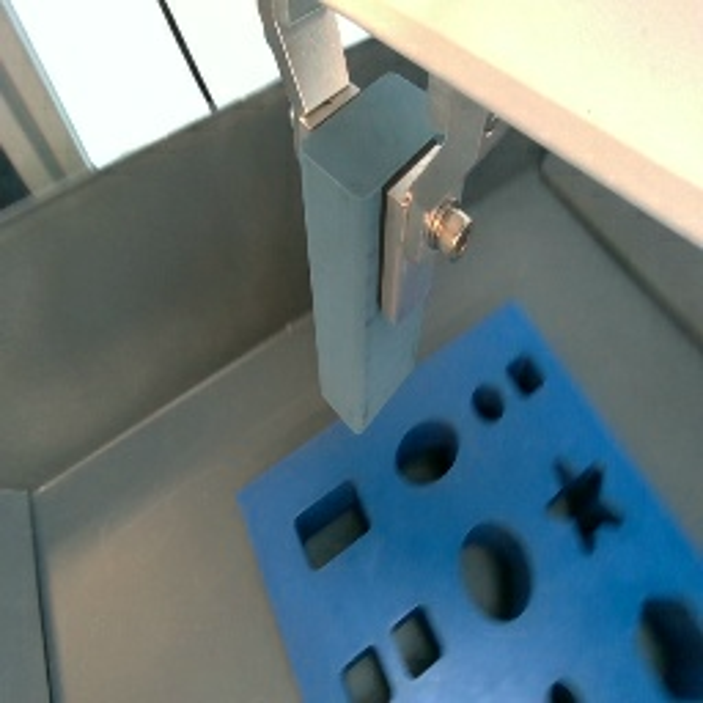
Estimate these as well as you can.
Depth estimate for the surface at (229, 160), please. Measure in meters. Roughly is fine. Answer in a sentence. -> In this image, the depth of the surface at (229, 160) is roughly 0.30 meters.
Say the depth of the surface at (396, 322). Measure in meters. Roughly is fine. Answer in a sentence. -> By my estimate, the surface at (396, 322) is 0.16 meters from the camera.
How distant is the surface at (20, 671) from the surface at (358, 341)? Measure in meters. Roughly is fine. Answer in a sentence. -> A straight line from the surface at (358, 341) to the surface at (20, 671) would be 0.29 meters long.
